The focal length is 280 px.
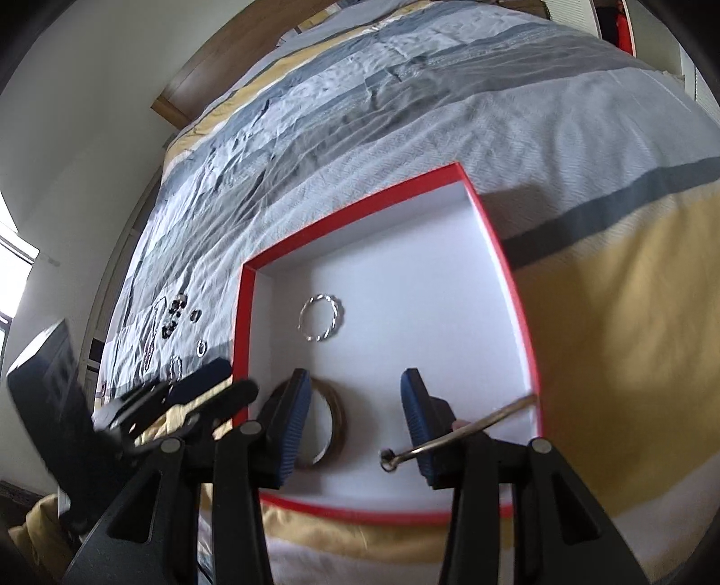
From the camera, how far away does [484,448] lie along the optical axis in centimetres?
6.6

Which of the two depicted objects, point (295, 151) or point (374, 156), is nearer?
point (374, 156)

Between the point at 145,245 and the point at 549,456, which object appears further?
the point at 145,245

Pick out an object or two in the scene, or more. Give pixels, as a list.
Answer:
- window (11, 275)

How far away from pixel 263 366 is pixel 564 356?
0.227 metres

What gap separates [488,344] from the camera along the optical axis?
15.1 cm

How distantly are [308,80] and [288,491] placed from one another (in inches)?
35.64

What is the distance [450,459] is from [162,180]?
1747 mm

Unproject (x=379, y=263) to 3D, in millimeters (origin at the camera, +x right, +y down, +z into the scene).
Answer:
(18, -31, 211)

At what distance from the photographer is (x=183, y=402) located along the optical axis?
0.546 feet

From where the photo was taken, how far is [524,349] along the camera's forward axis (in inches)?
4.73

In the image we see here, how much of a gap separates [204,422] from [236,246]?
0.280m

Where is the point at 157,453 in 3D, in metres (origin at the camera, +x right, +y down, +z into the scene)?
(-0.061, 0.046, 0.059)

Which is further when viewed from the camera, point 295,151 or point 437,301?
point 295,151

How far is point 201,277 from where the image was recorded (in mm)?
384

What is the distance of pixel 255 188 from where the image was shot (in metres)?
0.404

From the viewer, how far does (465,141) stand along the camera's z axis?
203 millimetres

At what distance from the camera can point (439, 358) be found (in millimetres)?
165
